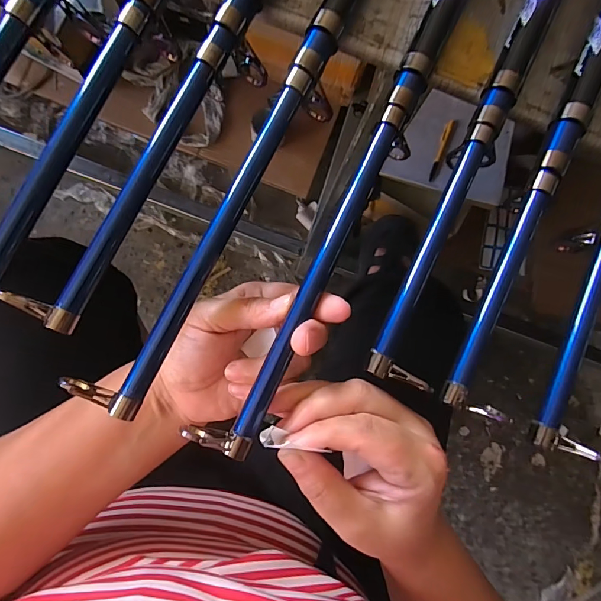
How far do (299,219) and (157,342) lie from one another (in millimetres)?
884

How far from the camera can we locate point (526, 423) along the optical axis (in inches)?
42.58

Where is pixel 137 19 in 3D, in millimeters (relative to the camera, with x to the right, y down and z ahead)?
(-85, -147, 203)

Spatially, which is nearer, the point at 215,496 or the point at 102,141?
the point at 215,496

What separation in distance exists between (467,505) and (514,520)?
0.453ft

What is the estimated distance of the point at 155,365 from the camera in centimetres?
19.2

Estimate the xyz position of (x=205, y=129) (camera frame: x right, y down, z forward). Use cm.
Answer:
(-21.7, -39.1, 88.8)

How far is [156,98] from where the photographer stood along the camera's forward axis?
2.919 ft

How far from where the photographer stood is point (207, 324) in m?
0.212

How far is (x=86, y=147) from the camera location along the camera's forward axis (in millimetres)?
993

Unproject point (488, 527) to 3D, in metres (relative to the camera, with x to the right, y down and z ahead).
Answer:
(0.485, 0.586, 1.001)

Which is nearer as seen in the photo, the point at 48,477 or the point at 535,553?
the point at 48,477

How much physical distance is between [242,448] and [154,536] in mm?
169

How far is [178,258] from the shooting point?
0.986 metres

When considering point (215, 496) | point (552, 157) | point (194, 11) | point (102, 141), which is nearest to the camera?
point (552, 157)

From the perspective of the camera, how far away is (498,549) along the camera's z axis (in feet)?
3.289

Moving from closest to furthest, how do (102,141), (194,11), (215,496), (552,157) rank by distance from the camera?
(552,157) < (215,496) < (194,11) < (102,141)

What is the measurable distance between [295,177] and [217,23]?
2.425ft

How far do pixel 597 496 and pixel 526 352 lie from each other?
1.469 ft

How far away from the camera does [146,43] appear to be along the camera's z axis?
2.835ft

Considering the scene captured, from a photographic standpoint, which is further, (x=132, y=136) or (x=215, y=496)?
(x=132, y=136)

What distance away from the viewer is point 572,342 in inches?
8.33

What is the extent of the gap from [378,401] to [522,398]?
1.061 m
